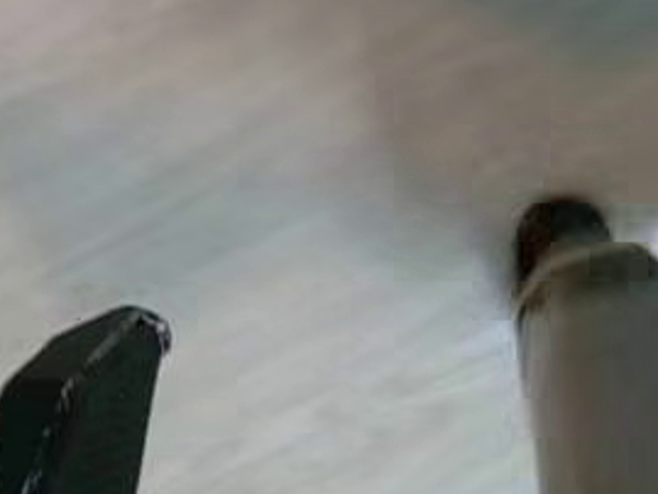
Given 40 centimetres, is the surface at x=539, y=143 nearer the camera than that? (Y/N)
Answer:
N.
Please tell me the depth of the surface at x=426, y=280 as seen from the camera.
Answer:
Approximately 60.5 centimetres.
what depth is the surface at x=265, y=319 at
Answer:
Approximately 62.6 centimetres.
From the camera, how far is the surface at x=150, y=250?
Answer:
Approximately 62.8 centimetres.
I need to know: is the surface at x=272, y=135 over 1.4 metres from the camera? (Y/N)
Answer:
N.
